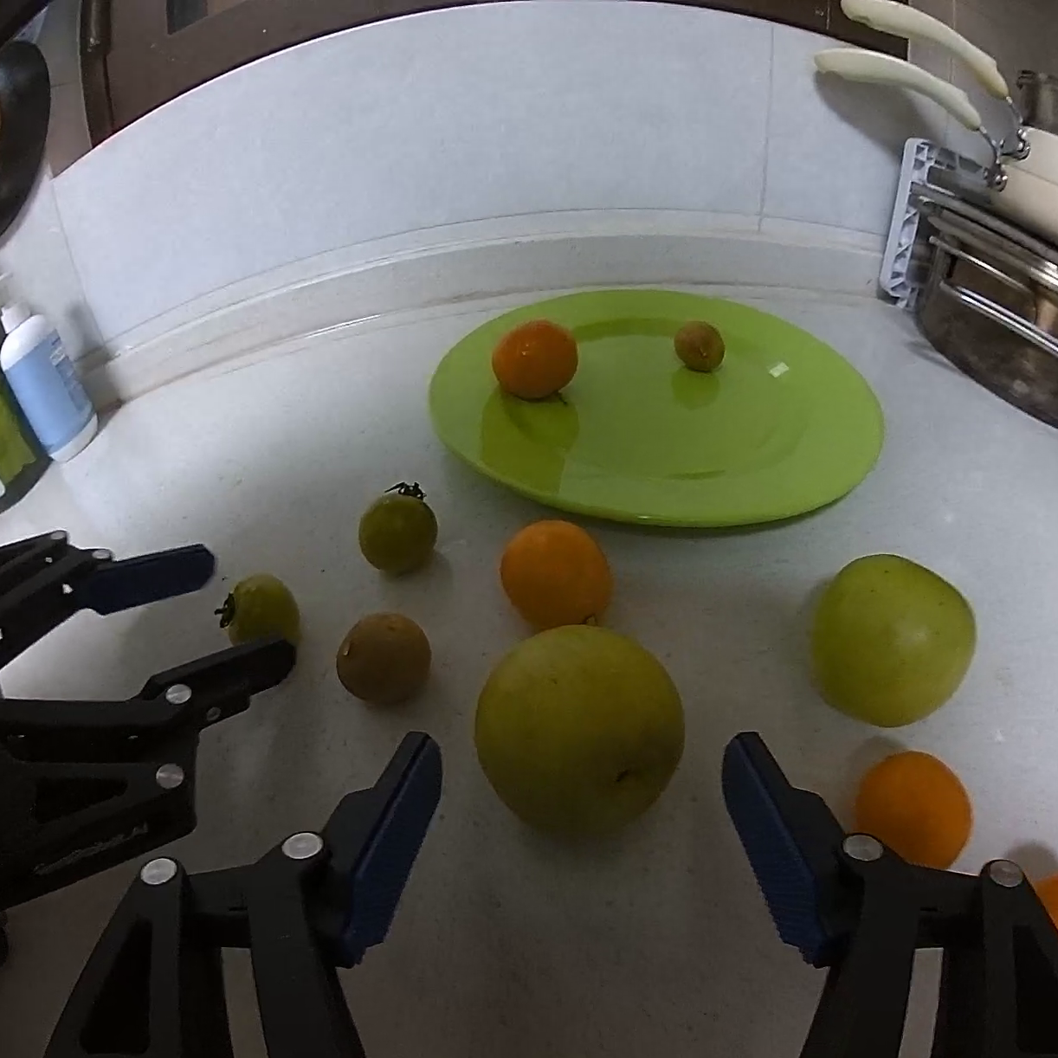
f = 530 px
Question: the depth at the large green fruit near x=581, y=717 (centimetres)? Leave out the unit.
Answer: 10.3

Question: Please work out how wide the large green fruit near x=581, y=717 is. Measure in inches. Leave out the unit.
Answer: 1.8

